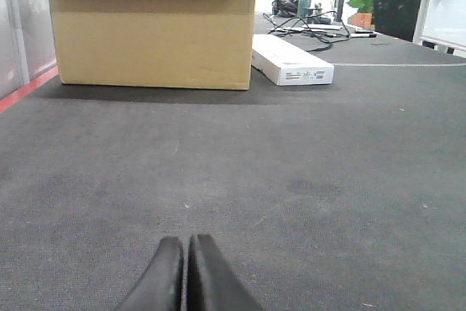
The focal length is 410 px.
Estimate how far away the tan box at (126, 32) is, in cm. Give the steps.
Actual size ≈ 44.6 cm
Endpoints: (54, 32), (252, 32)
Size in the image = 252 - 54 = 198 px
Depth = focal length * actual size / size in the image = 410 * 44.6 / 198 = 92.4 cm
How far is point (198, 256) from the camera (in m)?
0.105
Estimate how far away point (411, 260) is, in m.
0.396
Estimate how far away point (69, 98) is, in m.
0.902
